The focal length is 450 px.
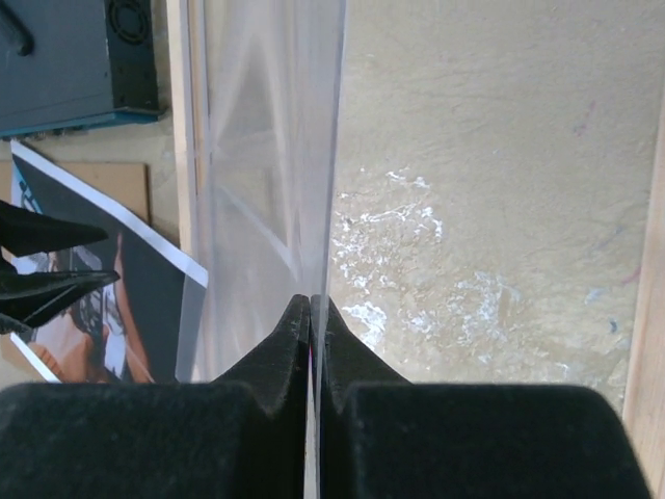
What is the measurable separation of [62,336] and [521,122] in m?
0.57

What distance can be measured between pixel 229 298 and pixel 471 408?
1.175 ft

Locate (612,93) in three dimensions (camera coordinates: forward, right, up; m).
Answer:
(0.215, 0.131, 0.073)

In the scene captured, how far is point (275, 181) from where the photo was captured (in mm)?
333

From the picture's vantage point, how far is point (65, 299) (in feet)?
1.18

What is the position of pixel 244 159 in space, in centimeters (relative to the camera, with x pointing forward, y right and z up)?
(34.6, -6.8, 6.9)

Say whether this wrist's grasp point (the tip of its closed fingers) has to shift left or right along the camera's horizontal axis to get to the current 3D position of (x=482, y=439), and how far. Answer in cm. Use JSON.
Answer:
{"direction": "right", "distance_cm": 1.8}

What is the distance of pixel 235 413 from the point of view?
0.03 meters

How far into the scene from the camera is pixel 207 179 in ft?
1.21

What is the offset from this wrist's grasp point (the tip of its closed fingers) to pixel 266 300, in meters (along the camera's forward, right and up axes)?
(0.205, -0.045, -0.023)

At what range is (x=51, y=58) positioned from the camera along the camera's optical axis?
40.2 cm

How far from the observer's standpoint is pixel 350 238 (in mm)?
306

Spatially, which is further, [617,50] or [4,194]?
[4,194]

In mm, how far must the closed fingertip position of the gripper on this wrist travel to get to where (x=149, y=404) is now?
117

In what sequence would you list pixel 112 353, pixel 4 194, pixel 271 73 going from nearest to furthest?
1. pixel 271 73
2. pixel 112 353
3. pixel 4 194

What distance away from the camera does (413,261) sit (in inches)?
11.13

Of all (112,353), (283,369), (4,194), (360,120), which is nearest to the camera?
(283,369)

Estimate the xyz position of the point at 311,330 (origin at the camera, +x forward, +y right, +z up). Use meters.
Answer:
(0.111, -0.005, -0.020)

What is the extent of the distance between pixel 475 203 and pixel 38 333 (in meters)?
0.60

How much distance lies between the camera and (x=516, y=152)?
241mm

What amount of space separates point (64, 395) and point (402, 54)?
0.896ft

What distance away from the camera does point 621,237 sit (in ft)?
0.72

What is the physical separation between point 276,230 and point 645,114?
23.1 cm

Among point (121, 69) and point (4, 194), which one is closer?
point (121, 69)

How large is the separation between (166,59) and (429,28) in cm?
23.6

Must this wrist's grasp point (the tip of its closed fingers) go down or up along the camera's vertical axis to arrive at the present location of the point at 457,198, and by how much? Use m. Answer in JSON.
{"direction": "up", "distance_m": 0.047}

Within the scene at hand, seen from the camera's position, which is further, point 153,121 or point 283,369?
point 153,121
